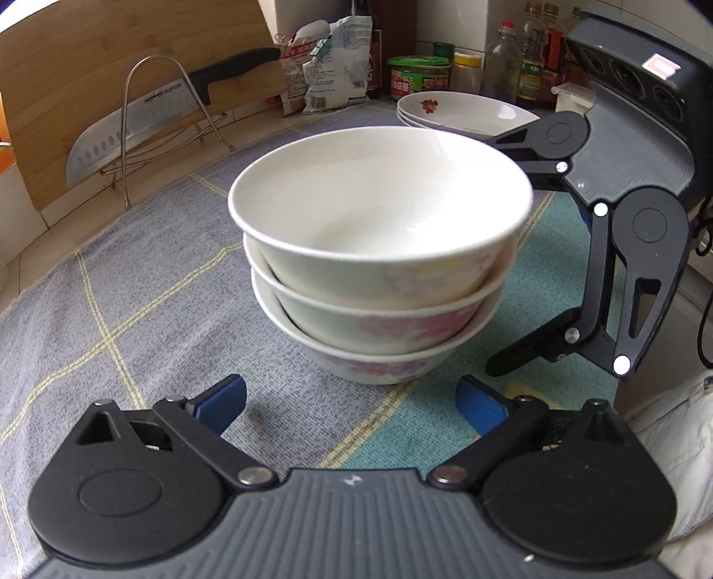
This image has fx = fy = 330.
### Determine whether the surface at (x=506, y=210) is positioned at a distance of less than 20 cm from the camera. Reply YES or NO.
YES

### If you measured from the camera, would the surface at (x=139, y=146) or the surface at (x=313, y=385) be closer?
the surface at (x=313, y=385)

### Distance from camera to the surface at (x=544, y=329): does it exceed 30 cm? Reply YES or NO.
NO

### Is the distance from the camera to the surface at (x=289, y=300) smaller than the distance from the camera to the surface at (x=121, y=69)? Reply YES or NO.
YES

